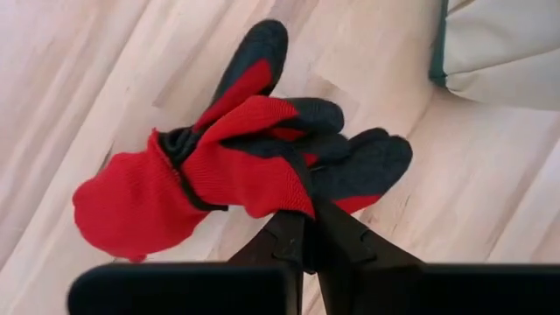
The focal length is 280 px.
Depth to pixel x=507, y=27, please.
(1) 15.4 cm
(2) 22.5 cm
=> 1
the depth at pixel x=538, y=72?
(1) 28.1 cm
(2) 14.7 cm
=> 2
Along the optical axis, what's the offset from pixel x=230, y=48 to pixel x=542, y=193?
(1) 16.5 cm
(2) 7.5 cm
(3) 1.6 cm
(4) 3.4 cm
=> 2
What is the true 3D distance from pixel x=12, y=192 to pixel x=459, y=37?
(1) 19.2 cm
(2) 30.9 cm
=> 2
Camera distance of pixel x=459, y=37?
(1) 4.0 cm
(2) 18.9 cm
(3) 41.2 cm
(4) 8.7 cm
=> 2
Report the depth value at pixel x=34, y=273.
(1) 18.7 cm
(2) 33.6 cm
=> 1
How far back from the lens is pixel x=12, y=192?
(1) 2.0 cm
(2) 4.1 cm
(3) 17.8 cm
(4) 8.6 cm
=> 3
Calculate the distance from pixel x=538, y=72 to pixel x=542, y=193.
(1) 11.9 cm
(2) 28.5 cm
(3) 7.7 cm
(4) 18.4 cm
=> 4
